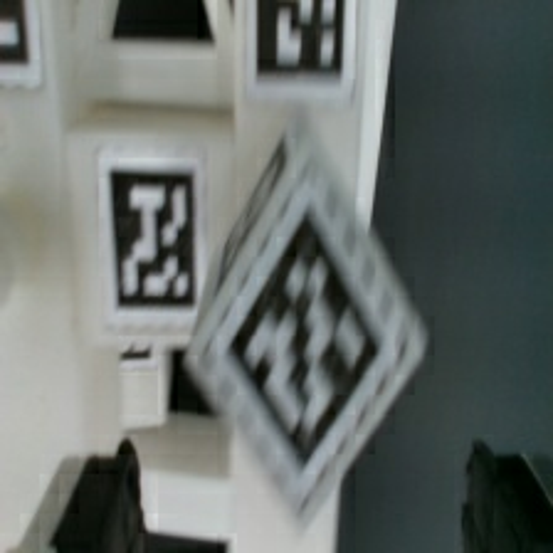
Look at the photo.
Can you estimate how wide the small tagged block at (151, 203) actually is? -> 25 mm.
